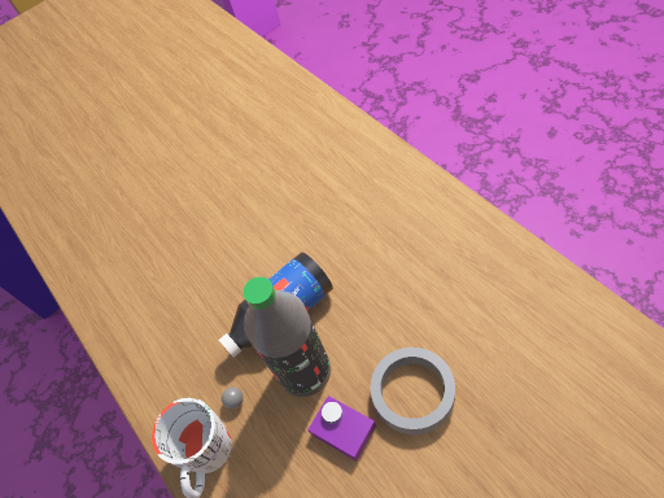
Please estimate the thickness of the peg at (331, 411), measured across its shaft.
0.024 m

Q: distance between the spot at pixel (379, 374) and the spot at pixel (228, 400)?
0.189 m

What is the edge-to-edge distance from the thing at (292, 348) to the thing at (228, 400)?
0.048 m

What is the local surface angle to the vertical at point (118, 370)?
90°

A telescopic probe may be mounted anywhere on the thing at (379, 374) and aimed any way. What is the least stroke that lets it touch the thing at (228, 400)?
0.163 m

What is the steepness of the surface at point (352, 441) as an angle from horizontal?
1°

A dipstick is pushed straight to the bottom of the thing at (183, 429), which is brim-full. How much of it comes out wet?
0.075 m

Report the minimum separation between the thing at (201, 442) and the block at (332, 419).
0.097 m

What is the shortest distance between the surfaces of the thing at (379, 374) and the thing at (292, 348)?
0.057 m

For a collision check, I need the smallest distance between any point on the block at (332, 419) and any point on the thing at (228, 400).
0.096 m

